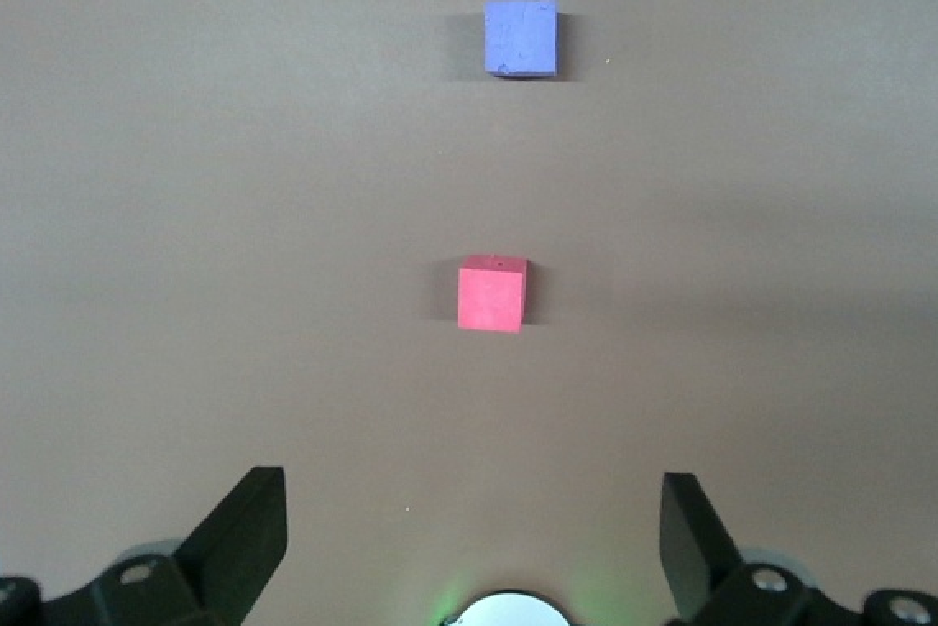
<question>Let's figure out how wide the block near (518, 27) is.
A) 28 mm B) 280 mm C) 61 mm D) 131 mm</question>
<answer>C) 61 mm</answer>
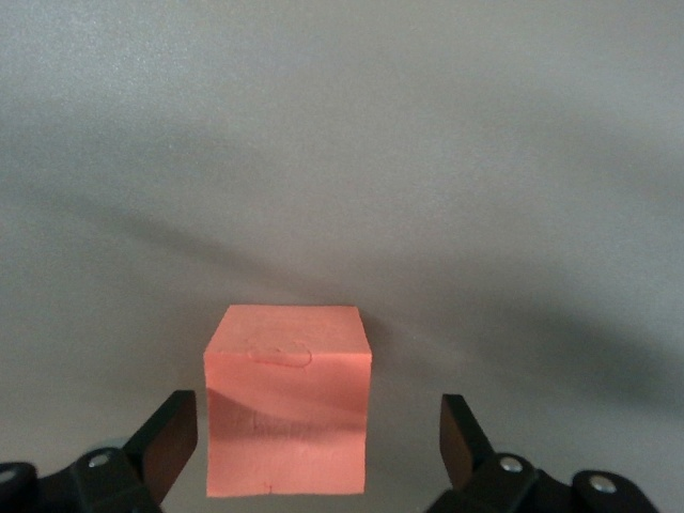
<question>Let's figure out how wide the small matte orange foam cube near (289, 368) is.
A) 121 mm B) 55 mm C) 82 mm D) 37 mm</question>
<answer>B) 55 mm</answer>
